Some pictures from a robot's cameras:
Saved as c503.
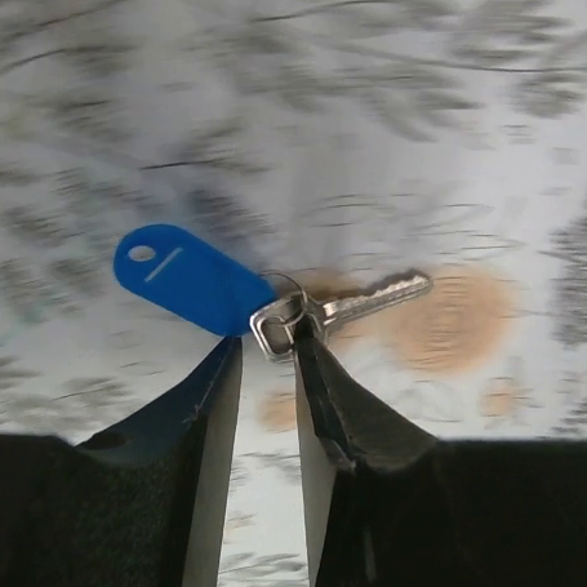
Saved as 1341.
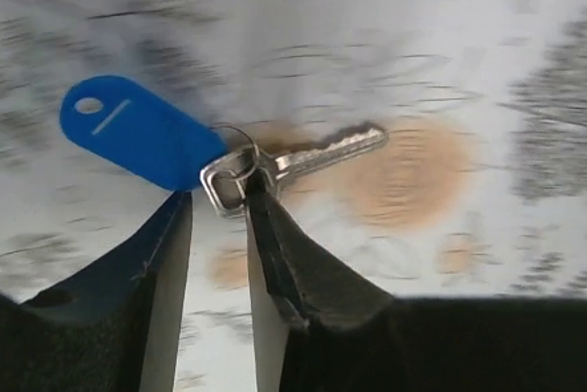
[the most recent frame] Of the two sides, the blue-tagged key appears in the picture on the left.
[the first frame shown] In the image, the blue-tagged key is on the left.
